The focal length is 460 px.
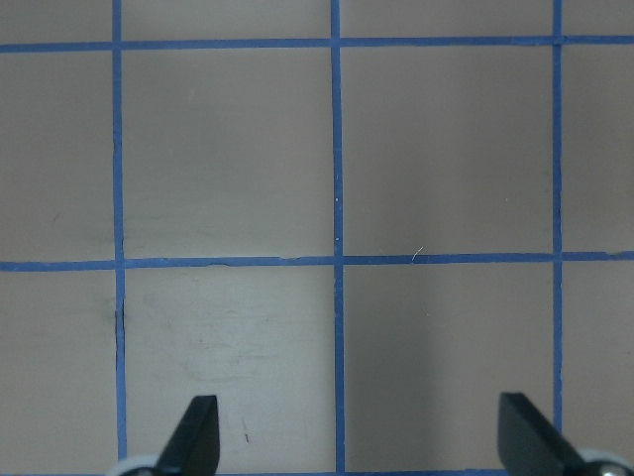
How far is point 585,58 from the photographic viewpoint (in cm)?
50.5

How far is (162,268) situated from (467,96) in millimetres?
385

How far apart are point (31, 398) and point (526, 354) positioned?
55.1 centimetres

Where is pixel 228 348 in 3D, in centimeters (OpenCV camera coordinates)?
(-10.3, 12.3, 50.7)

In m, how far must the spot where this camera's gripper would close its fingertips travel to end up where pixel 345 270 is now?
0.347

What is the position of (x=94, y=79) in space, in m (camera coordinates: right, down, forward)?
(-0.250, -0.174, 0.505)

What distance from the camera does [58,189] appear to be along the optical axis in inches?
19.90

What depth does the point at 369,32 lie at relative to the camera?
50.5cm

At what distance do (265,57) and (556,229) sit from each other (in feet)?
1.223

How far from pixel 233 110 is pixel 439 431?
16.60 inches

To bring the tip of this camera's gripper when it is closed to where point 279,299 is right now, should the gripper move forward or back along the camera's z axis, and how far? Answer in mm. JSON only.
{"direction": "forward", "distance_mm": 346}

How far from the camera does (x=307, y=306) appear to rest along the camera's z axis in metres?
0.506

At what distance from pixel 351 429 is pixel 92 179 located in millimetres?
397

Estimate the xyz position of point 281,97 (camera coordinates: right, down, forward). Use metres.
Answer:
(-0.044, -0.154, 0.505)

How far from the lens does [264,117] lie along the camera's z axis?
0.506m

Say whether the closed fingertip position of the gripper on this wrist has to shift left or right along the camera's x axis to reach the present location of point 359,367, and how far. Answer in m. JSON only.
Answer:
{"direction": "right", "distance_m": 0.030}

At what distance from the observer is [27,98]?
0.505 m

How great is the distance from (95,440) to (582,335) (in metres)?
0.553

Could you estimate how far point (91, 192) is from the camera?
0.506m

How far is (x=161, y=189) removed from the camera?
0.506 metres

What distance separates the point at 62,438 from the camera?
1.663 ft

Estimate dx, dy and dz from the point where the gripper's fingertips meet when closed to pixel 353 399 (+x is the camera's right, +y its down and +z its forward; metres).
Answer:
(0.023, 0.120, 0.346)
